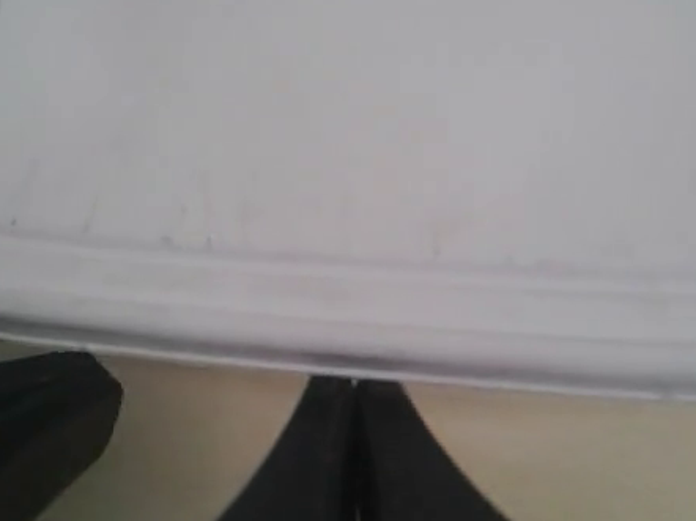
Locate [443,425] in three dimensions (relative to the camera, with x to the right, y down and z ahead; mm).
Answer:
(22, 38, 181)

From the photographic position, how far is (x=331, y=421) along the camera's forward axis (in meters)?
0.100

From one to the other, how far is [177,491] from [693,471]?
11.6 centimetres

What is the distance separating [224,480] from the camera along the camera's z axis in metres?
0.187

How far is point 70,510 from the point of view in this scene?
7.55 inches

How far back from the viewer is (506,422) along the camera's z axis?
0.179 metres

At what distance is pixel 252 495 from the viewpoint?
8.4cm

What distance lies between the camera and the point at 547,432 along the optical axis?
0.177 meters

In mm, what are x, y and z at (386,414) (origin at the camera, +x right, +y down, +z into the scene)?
(5, 20, 102)

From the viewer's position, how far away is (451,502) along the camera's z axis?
0.082 metres

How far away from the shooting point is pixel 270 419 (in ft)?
0.621

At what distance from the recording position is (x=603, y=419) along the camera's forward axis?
0.176 metres

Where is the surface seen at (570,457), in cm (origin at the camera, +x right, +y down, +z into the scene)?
(4.9, 4.3, 17.4)
